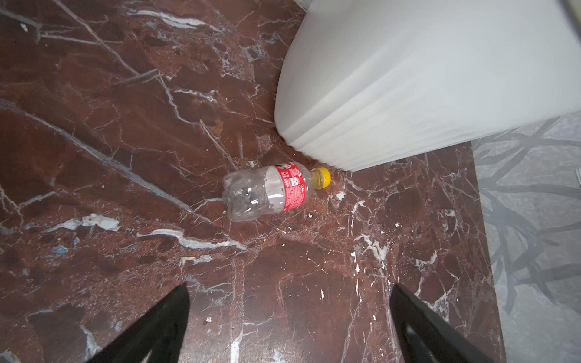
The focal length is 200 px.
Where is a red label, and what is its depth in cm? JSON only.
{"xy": [295, 189], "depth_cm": 26.3}
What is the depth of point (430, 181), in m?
0.528
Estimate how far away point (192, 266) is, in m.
0.245
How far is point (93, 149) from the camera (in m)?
0.226
